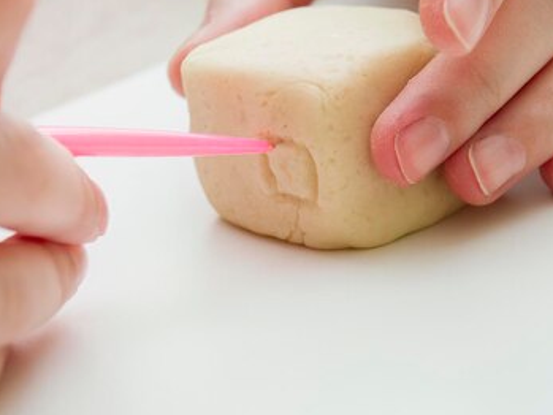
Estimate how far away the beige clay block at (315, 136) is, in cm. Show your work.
Endpoints: (208, 201), (460, 201)
Real size: about 3.5 cm
Apparent size = 460 - 208 = 252 px
Focal length: about 1580 px
Distance = focal length * real size / apparent size = 1580 * 3.5 / 252 = 21.9 cm
